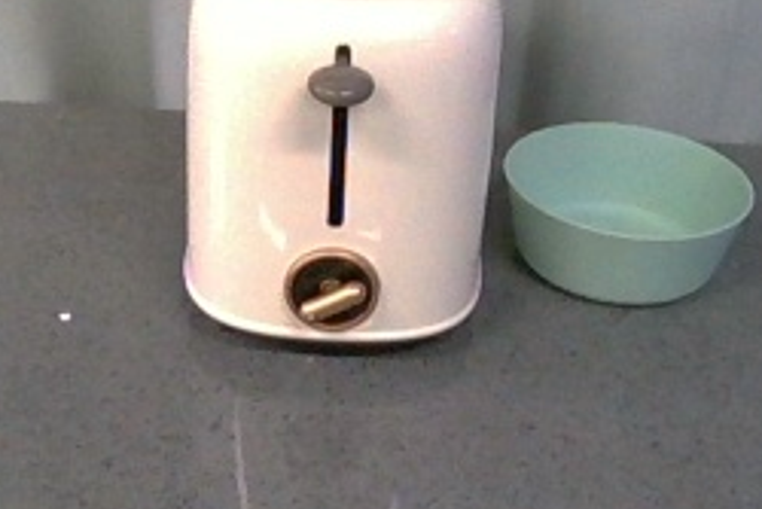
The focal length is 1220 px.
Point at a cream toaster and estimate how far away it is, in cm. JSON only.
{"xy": [342, 80], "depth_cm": 44.5}
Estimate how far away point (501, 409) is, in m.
0.516
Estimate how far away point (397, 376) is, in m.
0.536
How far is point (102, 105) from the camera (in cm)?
80.3
